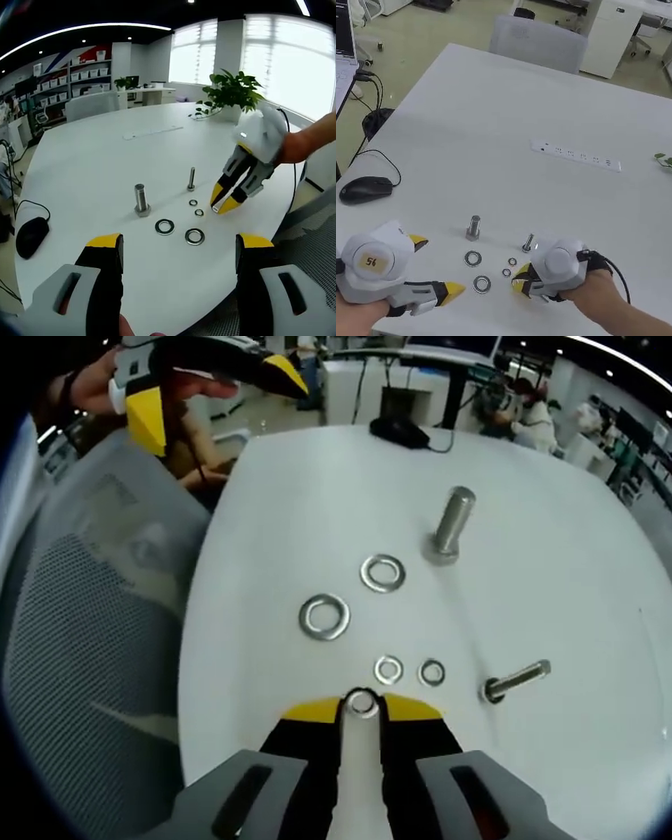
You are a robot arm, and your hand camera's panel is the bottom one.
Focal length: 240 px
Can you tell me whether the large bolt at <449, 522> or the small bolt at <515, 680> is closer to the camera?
small bolt
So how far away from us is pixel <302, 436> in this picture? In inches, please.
14.3
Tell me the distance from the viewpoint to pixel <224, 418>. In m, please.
3.259
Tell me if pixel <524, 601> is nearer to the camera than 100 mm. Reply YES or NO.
NO
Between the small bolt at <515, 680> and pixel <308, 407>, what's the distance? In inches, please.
156.1
